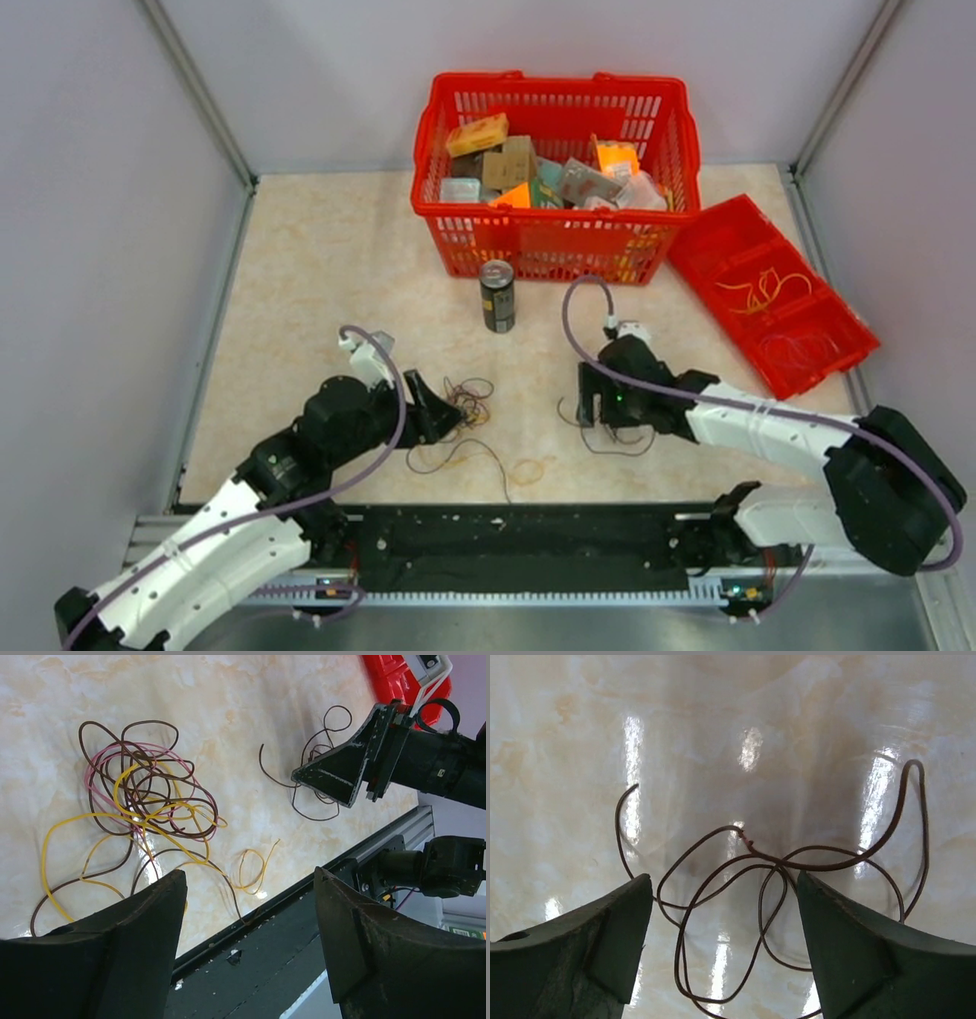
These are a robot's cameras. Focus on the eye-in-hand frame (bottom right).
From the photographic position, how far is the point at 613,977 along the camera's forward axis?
98 millimetres

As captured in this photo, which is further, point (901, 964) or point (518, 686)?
point (518, 686)

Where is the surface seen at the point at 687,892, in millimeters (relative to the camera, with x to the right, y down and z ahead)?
(-25, 30, 168)

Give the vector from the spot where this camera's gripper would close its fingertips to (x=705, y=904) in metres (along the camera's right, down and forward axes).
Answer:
(-0.012, 0.016, 0.019)

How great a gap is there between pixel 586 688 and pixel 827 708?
114 mm

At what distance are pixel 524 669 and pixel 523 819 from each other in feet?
0.27

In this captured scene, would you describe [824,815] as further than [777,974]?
No

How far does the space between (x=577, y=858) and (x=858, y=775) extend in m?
0.16

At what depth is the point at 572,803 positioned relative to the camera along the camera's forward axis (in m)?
0.17

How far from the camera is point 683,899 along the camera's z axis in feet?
0.56

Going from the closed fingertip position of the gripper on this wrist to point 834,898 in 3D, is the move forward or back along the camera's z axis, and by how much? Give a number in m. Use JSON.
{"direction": "back", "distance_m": 0.040}

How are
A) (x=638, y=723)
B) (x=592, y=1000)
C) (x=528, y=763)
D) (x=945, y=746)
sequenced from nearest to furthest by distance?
1. (x=592, y=1000)
2. (x=945, y=746)
3. (x=638, y=723)
4. (x=528, y=763)

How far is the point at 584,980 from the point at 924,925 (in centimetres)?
15.1

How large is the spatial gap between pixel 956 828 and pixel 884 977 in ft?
0.31

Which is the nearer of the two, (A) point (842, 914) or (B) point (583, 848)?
(A) point (842, 914)

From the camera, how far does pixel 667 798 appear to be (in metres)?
0.15

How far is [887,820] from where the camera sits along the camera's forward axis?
13.4 cm

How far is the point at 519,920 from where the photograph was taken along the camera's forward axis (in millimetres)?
205

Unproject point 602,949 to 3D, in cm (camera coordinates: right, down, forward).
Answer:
(-3.9, 3.3, 8.8)

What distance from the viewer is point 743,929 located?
0.17 m

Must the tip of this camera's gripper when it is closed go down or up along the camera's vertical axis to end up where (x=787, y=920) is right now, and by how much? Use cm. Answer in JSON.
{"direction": "down", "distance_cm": 2.4}

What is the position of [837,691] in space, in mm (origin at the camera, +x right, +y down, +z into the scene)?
(43, -61, 122)

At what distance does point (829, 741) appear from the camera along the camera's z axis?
5.08 inches

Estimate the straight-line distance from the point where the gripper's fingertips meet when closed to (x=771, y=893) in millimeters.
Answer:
27

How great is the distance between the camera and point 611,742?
0.15 metres

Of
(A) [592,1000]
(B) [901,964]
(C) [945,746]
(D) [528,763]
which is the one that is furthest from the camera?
(D) [528,763]
